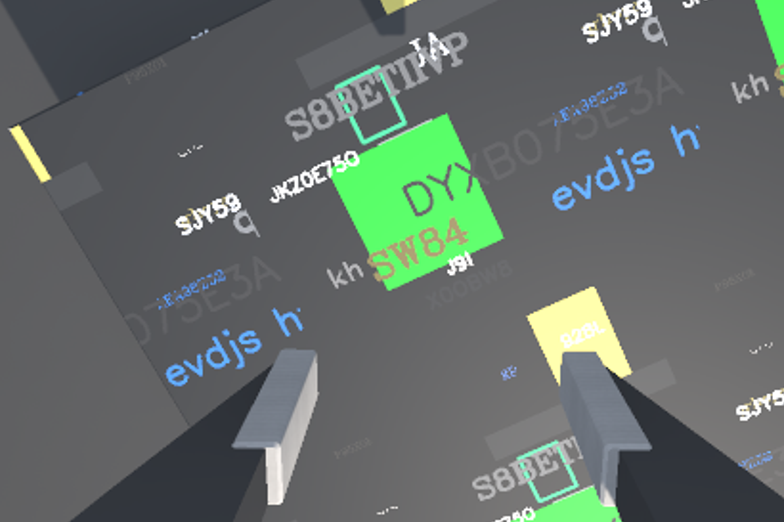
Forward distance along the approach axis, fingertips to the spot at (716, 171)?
0.066m
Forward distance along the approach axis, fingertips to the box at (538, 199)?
0.065m
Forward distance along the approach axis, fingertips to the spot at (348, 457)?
0.062m
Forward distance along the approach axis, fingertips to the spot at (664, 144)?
0.066m
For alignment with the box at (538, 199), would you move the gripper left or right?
right
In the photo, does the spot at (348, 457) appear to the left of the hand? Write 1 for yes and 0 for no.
1
